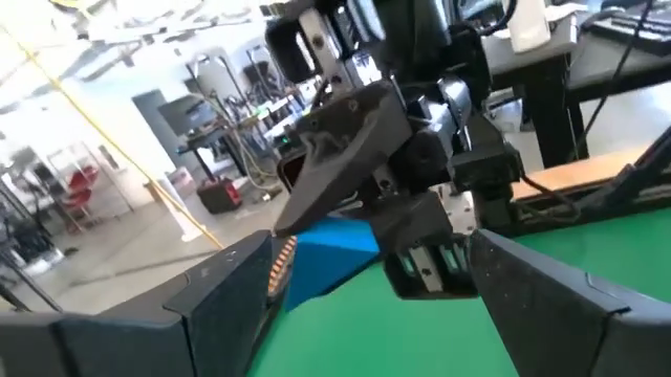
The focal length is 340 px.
### Distance from camera to the point at <560, 295>: does it exceed 0.04 metres?
yep

### Which is nearest the camera out of the blue block at pixel <327, 251> and the point at <125, 342>?
point at <125, 342>

### How far is the point at <168, 19> from me, looking through this camera? [m]
4.604

### What's the depth of the point at <9, 158> in this frame? [m]
4.433

